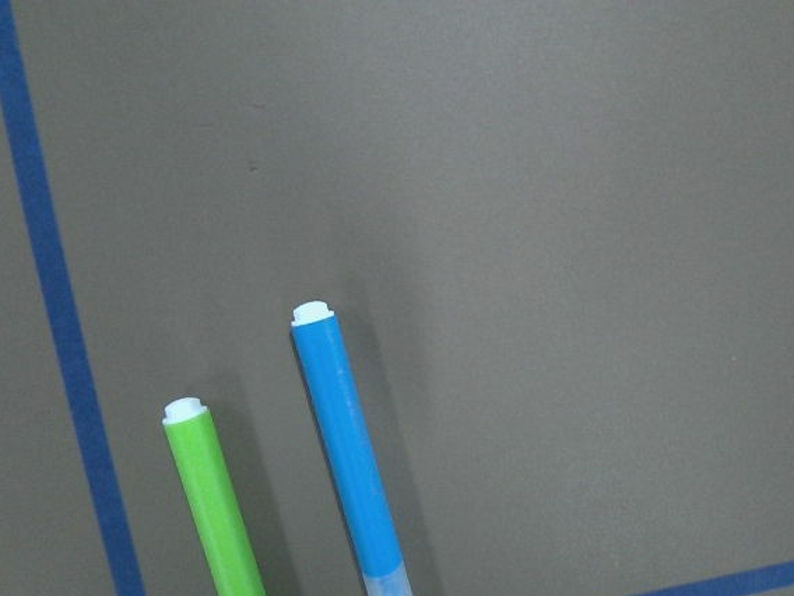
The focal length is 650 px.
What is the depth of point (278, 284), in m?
0.23
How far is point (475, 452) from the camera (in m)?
0.24
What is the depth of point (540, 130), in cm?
23.3
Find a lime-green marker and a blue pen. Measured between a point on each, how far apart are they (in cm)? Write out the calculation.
Lime-green marker: at (190, 430), depth: about 21.7 cm
Blue pen: at (318, 339), depth: about 21.8 cm
Gap in the image plane: about 5.2 cm
Depth gap = 21.8 - 21.7 = 0.1 cm
Total distance = sqrt(gap in the image plane^2 + depth gap^2) = sqrt(5.2^2 + 0.1^2) = 5.2 cm
